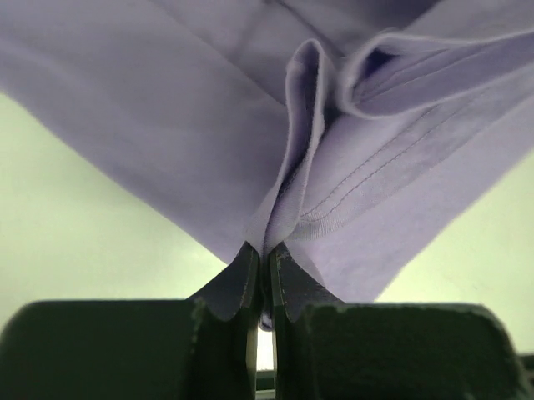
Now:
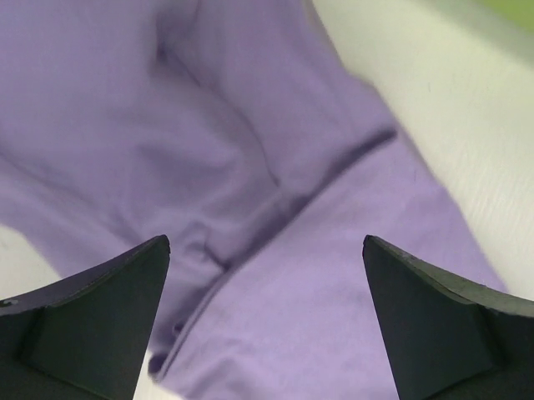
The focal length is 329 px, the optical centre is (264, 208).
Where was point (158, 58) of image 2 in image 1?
out of view
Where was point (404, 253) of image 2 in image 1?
on the gripper
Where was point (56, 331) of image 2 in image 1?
on the gripper
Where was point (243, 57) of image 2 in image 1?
out of view
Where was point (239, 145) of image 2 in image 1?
out of view
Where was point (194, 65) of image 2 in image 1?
out of view
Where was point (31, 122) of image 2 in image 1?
out of view
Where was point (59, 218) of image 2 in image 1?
out of view
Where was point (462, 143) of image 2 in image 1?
out of view
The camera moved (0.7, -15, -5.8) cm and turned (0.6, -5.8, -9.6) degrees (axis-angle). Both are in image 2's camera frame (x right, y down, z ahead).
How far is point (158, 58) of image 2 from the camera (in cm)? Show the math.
Same point in image 1: out of view, so can't triangulate
Depth by eye: about 19.8 cm
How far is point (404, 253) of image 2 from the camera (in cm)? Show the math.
Same point in image 1: it moves with the camera, so can't triangulate
Depth by eye: about 11.6 cm
